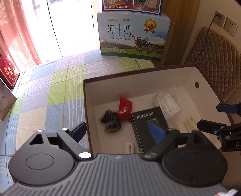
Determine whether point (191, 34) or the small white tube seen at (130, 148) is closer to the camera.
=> The small white tube seen at (130, 148).
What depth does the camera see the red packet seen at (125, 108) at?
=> 29.6 centimeters.
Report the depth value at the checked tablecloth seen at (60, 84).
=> 39.7 centimeters.
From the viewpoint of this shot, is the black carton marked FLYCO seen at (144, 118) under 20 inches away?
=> Yes.
